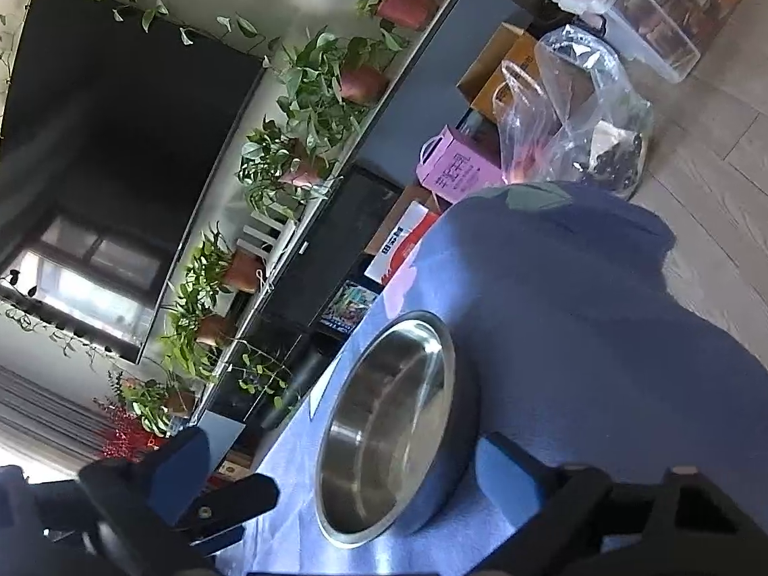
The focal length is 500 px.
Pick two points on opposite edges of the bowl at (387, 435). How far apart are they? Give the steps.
Physical size ≈ 9.7 cm
Edge pixels: (358, 546), (443, 321)
Size in the image = √((443 - 358)² + (546 - 321)²) = 241 px
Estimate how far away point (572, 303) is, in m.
0.20
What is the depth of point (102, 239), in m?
1.70
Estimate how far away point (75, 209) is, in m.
1.62
